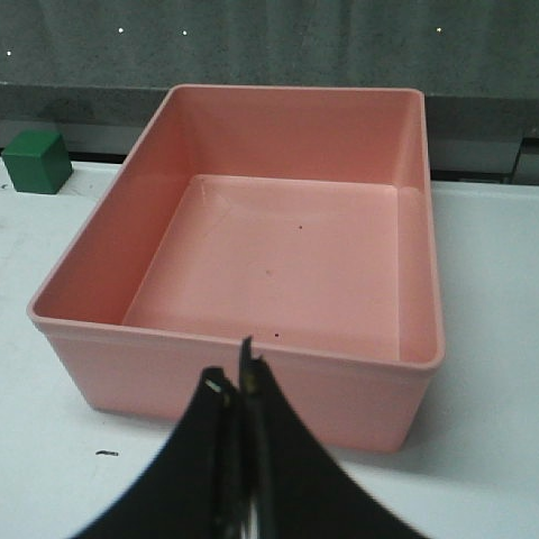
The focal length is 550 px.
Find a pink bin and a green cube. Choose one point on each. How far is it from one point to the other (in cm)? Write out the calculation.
Pink bin: at (266, 212), depth ≈ 55.2 cm
Green cube: at (36, 160), depth ≈ 58.2 cm
Offset across the image ≈ 24.6 cm
Depth offset = 58.2 − 55.2 = 3.0 cm
Total distance = √(offset across the image² + depth offset²) = √(24.6² + 3.0²) = 24.8 cm
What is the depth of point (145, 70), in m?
0.610
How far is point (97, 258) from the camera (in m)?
0.406
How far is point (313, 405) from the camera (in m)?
0.329
